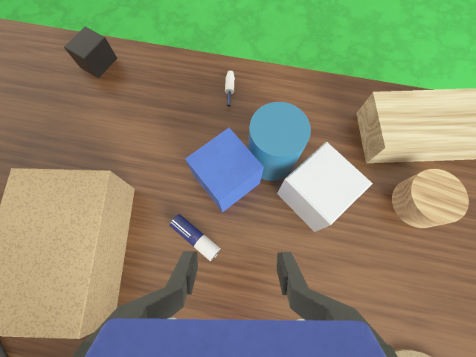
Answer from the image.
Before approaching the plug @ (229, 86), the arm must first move 0.01 m left and 0.09 m up.
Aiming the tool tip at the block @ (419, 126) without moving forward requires 0.16 m right and 0.06 m up.
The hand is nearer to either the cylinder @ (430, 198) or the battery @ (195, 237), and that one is the battery.
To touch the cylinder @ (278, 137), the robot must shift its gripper 0.03 m right, 0.05 m up and 0.10 m forward.
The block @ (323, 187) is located 0.11 m from the end effector's fingertips.
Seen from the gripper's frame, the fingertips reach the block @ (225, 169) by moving 0.01 m left, 0.02 m up and 0.10 m forward.
